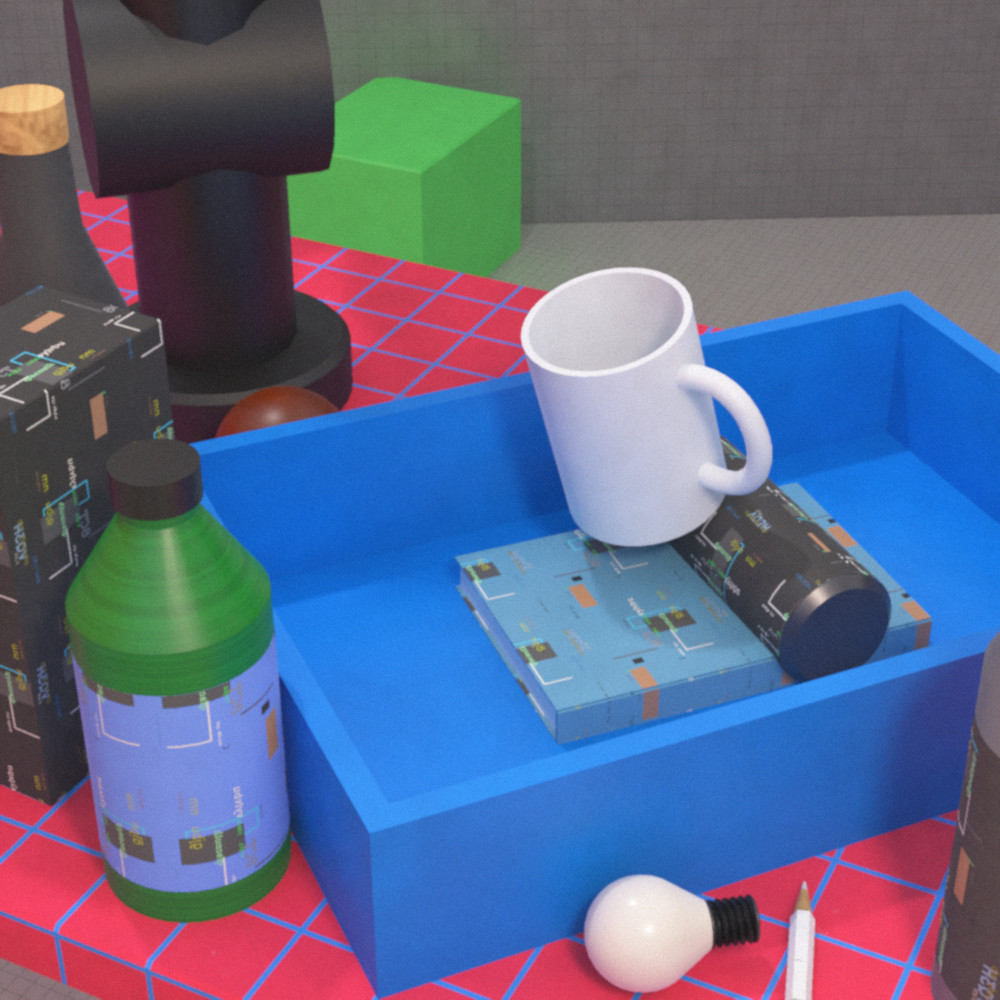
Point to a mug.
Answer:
[638,412]

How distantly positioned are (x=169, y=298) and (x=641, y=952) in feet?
1.470

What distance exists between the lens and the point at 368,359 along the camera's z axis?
1.040 m

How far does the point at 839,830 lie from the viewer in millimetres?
707

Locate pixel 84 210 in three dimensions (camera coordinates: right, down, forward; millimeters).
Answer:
(-263, -183, 1210)

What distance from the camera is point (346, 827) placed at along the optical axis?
0.636m

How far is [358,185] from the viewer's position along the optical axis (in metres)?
2.896

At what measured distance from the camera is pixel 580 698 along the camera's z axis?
75.7cm

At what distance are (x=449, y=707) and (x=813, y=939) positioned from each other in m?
0.185

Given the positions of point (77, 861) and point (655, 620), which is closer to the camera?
point (77, 861)

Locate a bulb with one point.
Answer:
(661, 930)

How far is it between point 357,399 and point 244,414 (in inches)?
5.68

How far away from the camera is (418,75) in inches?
124.86

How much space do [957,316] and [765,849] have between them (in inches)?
96.20

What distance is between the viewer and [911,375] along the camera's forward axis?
0.934m

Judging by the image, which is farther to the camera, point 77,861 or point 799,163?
point 799,163

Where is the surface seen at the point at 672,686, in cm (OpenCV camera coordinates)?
(6.9, 7.5, 76.6)

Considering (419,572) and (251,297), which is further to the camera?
(251,297)

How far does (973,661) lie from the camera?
69.0 centimetres
